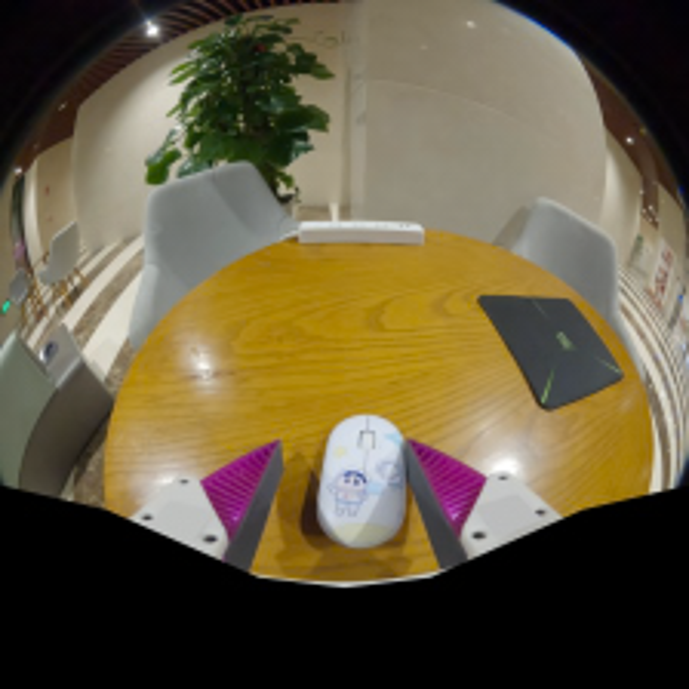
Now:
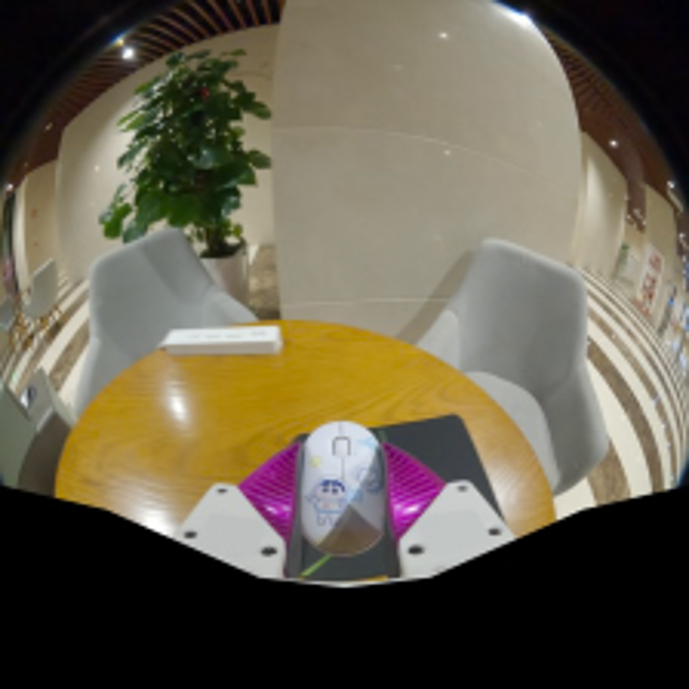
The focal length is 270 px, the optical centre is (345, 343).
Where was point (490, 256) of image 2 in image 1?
[544, 212]
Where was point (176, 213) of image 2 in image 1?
[238, 155]
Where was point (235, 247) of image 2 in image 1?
[287, 197]
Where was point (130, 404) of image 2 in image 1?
[264, 280]
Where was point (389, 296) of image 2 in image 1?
hidden
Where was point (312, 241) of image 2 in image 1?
[398, 179]
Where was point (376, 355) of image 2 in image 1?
[499, 257]
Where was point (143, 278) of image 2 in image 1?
[210, 206]
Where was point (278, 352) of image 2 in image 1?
[421, 244]
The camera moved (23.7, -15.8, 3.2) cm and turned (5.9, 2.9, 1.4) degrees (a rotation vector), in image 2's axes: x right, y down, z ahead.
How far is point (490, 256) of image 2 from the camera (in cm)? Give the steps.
In image 1: (544, 212)
Lens distortion: too large to triangulate
Depth ≈ 79.0 cm
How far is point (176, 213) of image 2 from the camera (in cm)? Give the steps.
In image 1: (238, 155)
Lens distortion: too large to triangulate
Depth ≈ 99.8 cm
